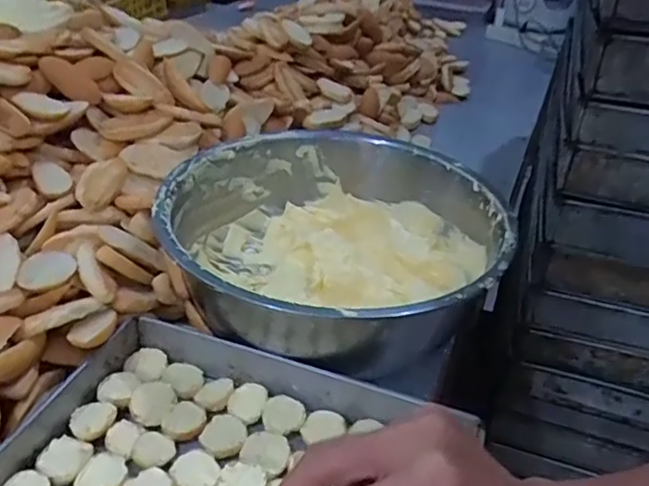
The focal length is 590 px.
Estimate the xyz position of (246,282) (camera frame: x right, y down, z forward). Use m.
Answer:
(-0.097, 0.049, 0.742)

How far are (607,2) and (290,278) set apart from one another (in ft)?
1.503

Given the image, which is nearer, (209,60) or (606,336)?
(606,336)

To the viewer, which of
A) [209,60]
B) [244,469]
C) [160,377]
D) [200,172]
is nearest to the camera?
[244,469]

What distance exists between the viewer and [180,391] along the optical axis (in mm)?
575

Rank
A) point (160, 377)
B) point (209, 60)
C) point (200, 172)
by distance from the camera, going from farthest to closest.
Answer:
point (209, 60) > point (200, 172) > point (160, 377)

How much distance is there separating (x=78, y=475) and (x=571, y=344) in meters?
0.585

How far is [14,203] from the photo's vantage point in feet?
2.085

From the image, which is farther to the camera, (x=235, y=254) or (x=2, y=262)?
(x=235, y=254)

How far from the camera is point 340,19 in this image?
1.177 meters

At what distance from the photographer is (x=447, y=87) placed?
57.86 inches

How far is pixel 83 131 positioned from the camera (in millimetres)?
739

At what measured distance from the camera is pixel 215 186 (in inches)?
29.66

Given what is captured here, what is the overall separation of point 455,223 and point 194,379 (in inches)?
14.57

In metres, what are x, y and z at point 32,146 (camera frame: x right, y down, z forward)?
(-0.355, -0.117, 0.721)

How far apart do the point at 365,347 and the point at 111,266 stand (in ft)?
0.898

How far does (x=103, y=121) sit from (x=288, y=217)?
270mm

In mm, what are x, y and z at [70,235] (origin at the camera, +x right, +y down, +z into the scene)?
(-272, -8, 636)

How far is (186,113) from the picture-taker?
0.791 meters

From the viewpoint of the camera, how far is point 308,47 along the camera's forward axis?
1082 millimetres

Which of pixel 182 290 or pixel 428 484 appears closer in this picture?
pixel 428 484

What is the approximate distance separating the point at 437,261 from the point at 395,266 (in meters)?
0.052

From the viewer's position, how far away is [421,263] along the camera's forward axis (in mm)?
740
